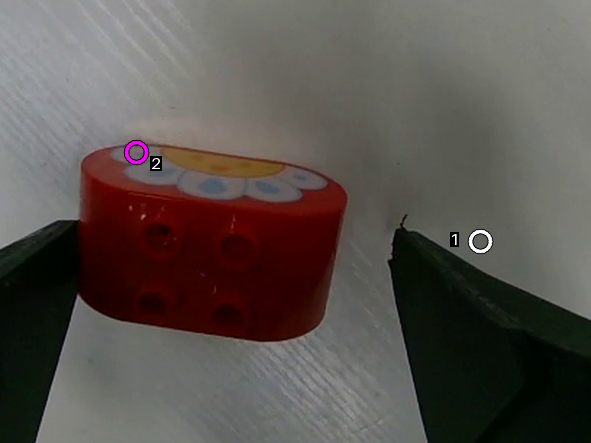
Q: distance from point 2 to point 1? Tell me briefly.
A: About 9.7 centimeters apart.
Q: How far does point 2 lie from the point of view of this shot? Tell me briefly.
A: Depth: 14.3 centimeters.
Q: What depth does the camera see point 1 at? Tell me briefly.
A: It's about 16.4 centimeters away.
